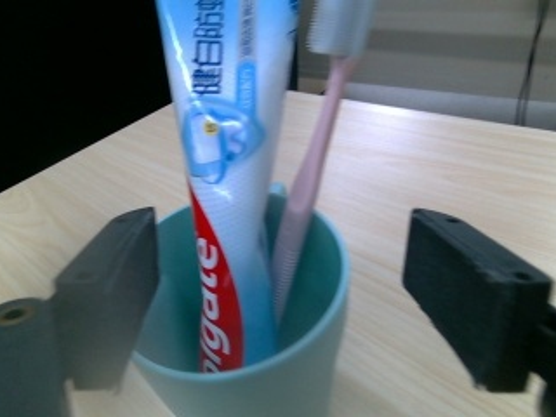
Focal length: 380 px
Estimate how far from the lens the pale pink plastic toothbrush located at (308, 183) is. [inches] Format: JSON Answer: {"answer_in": 5.9}
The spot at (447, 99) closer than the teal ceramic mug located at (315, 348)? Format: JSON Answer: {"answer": false}
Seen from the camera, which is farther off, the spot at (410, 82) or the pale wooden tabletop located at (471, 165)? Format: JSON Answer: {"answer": "spot at (410, 82)"}
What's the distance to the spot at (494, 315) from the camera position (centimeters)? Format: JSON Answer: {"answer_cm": 7.1}
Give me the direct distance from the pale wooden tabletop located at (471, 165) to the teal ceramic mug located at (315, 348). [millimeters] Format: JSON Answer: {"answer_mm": 282}
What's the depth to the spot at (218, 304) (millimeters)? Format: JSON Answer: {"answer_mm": 136}
